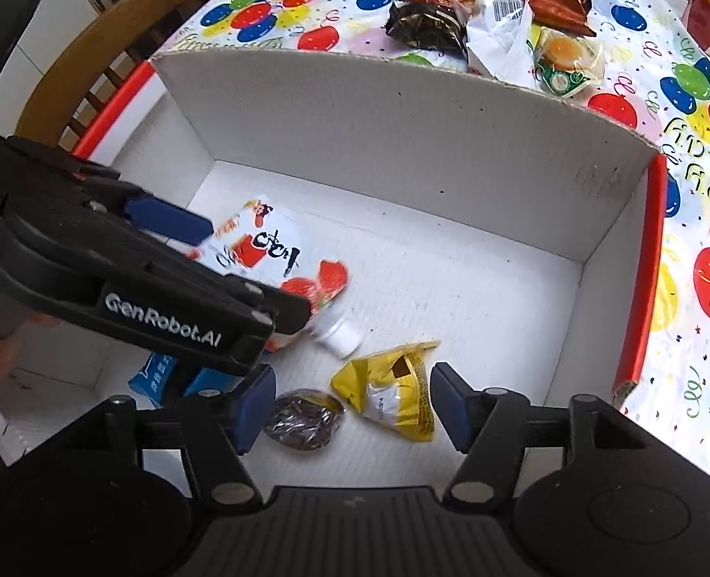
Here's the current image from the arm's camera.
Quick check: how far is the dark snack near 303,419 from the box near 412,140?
14.8 centimetres

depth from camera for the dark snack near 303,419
19.0 centimetres

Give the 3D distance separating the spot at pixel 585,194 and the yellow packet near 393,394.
13.0 centimetres

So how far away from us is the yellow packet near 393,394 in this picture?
17.6 centimetres

